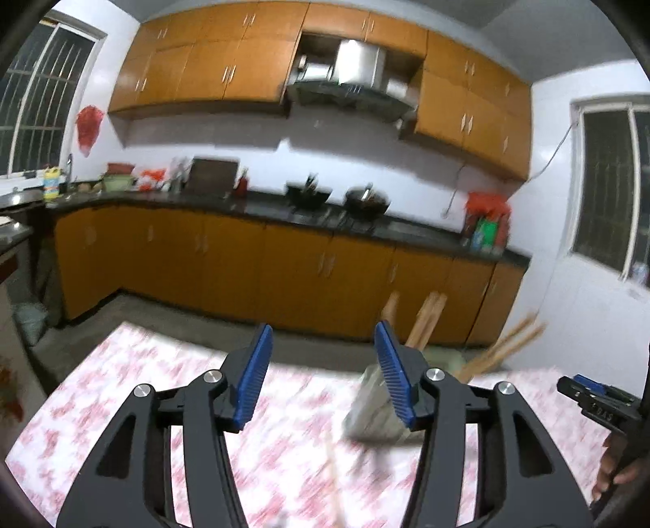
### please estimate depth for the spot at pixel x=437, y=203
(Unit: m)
1.923

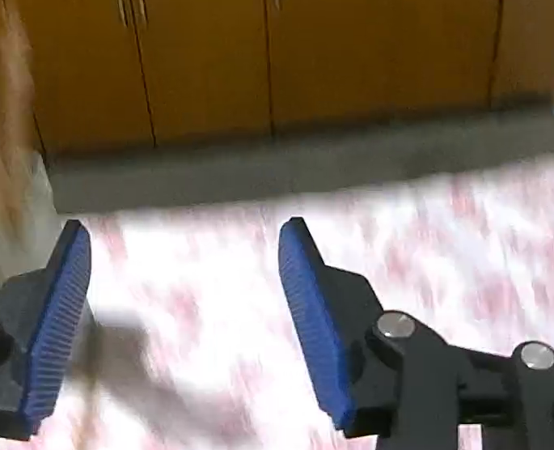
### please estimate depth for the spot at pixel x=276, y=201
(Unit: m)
1.438

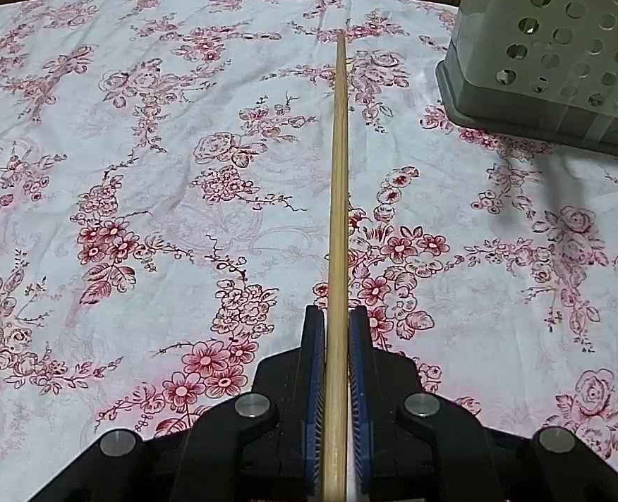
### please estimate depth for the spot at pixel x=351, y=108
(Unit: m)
0.197

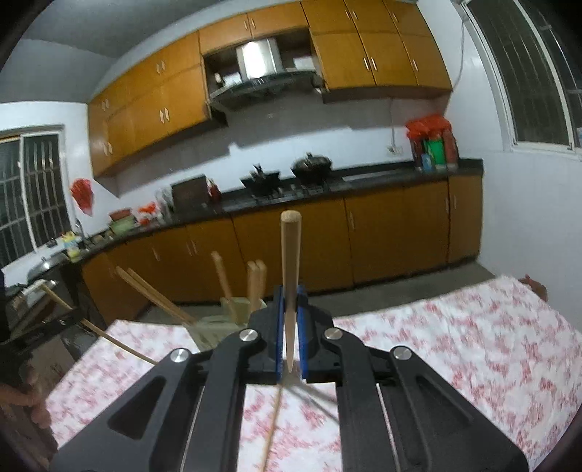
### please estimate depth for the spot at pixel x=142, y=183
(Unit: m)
2.076

